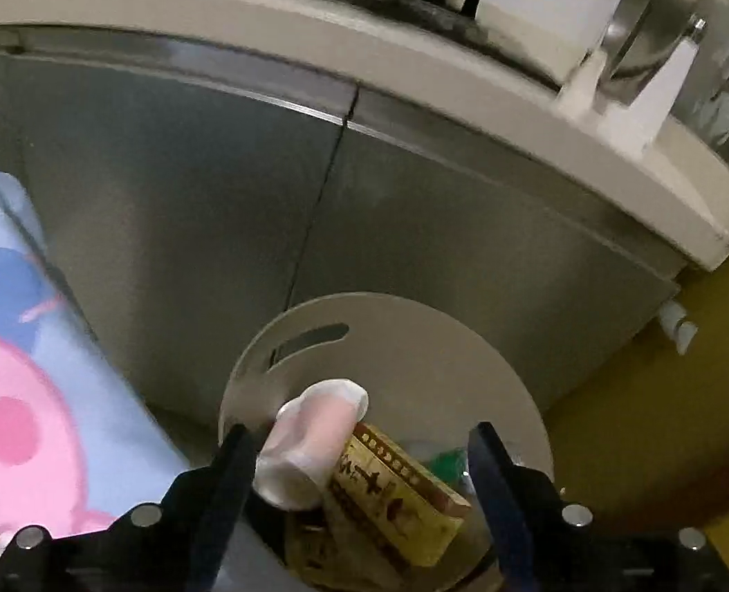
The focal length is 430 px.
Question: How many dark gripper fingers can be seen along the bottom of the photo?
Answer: There are two dark gripper fingers.

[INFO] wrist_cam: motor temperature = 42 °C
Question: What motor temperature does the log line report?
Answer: 42 °C

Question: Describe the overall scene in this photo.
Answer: A round beige bin holding discarded items, including a yellow printed box and a pink-and-white cylindrical item, stands in front of grey panels beneath a pale counter. Blue fabric with a pink design is on the left. Two dark gripper fingers reach in from the bottom edge.

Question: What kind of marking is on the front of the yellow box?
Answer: Dark printed characters and a picture

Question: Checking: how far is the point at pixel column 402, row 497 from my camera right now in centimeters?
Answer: 25.6 centimeters

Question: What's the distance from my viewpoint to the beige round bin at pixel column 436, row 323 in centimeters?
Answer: 31.0 centimeters

